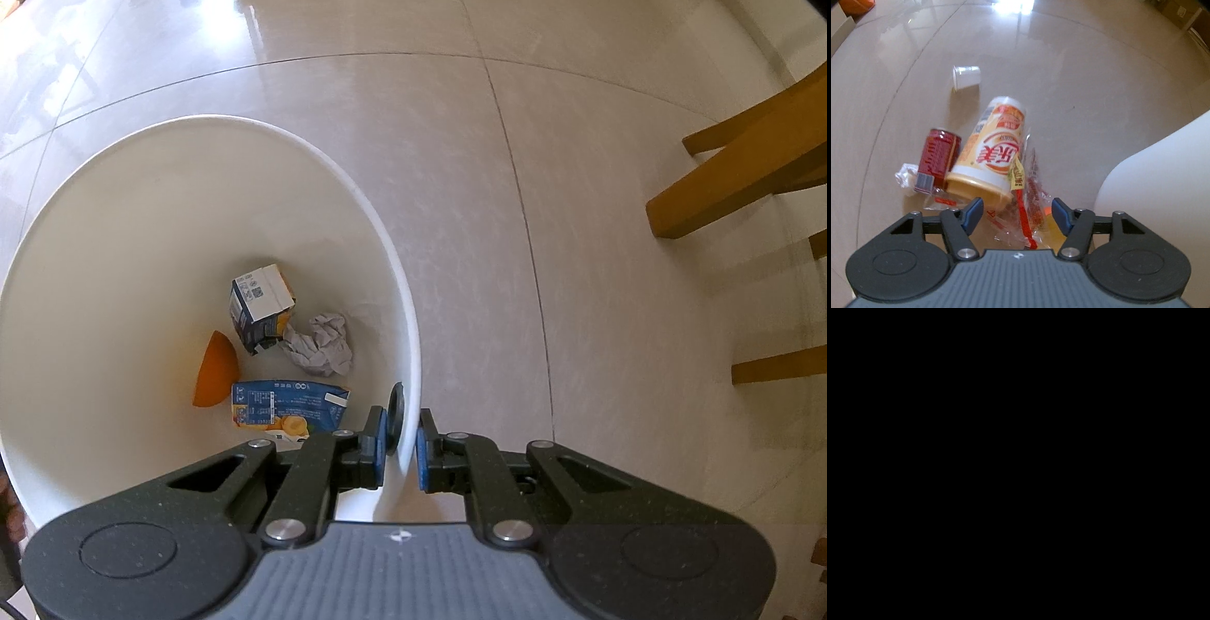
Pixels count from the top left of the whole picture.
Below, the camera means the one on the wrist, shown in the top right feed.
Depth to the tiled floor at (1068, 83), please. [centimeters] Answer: Approx. 26.4 cm
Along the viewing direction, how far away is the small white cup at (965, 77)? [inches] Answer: Approx. 9.4 in
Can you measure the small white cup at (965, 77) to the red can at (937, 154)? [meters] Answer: Approx. 0.128 m
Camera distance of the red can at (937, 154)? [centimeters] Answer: Approx. 19.6 cm
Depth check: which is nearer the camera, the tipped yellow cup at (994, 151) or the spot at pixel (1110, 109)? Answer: The tipped yellow cup at (994, 151)
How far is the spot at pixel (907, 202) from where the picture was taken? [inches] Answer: Approx. 8.4 in
